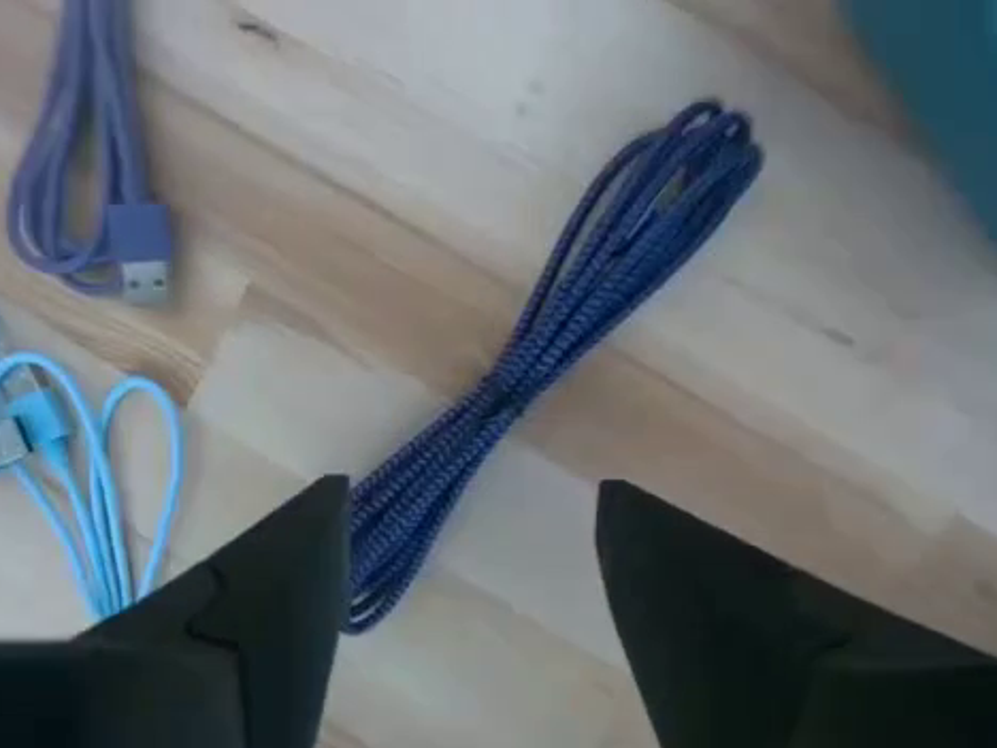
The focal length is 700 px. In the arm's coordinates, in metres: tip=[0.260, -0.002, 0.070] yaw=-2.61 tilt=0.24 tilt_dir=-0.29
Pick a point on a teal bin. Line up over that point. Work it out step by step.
Teal bin: pixel (985, 60)
Where the gripper would land: (492, 425)
Offset right in the image ≈ 0.083 m
Offset up in the image ≈ 0.073 m
Image right, in the arm's axes = (cos(yaw), sin(yaw)) = (cos(-2.61), sin(-2.61)) = (-0.862, -0.507)
Image up, in the arm's axes = (-sin(yaw), cos(yaw)) = (0.507, -0.862)
Move = offset right × image right + offset up × image up = 0.083 × (-0.862, -0.507) + 0.073 × (0.507, -0.862) = (-0.035, -0.105) m
New position = tip + move = (0.260, -0.002) + (-0.035, -0.105) = (0.225, -0.107) m
Length of the move = √((-0.035)² + (-0.105)²) = 0.111 m
Lined up already (within 0.02 m)? 0.111 ≥ 0.02, so no
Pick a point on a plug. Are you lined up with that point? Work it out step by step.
Plug: pixel (137, 222)
Where the gripper would land: (492, 425)
Offset right in the image ≈ -0.094 m
Offset up in the image ≈ 0.047 m
Image right, in the arm's axes = (cos(yaw), sin(yaw)) = (cos(-2.61), sin(-2.61)) = (-0.862, -0.507)
Image up, in the arm's axes = (-sin(yaw), cos(yaw)) = (0.507, -0.862)
Move = offset right × image right + offset up × image up = -0.094 × (-0.862, -0.507) + 0.047 × (0.507, -0.862) = (0.105, 0.007) m
New position = tip + move = (0.260, -0.002) + (0.105, 0.007) = (0.365, 0.005) m
Length of the move = √(0.105² + 0.007²) = 0.105 m
Lined up (within 0.02 m)? 0.105 ≥ 0.02, so no
